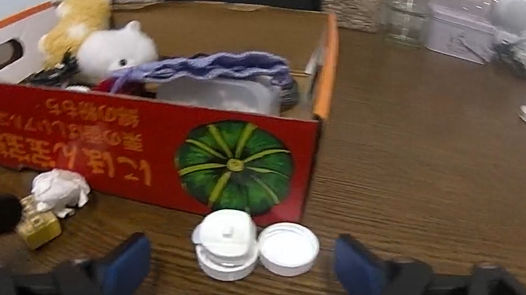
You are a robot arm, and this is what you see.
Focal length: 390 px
When the purple woven cloth at (224,64) is moved to the small yellow block at (39,227), does it go right or left in the photo?
=> left
From the camera's view, to reach the white round lid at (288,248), which way must the small yellow block at (39,227) travel horizontally?
=> right
Someone wants to drag the purple woven cloth at (224,64) to the box at (456,34). Do they drag it right or left in the picture?
=> right
The small yellow block at (39,227) is fixed in place. Closer to the camera or farther from it: which way does the box at (456,34) have to go to reach it?
=> closer
in the picture, is the purple woven cloth at (224,64) down or up relative to the white round lid?
=> up
Check this for me: is the white round lid narrower than 5 centimeters? (yes/no)
=> yes
In this photo, would you say the box at (456,34) is down or up from the white round lid?
=> up
To get to the purple woven cloth at (224,64), does the small yellow block at (39,227) need to travel up or down in the frame?
=> up
